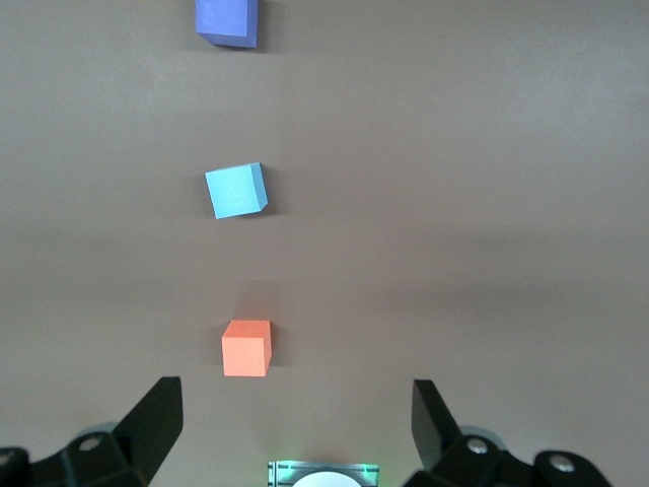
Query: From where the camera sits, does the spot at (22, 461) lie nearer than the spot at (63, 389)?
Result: yes
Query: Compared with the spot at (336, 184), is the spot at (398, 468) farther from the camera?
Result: yes
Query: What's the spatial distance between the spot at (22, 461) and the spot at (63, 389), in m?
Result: 0.679
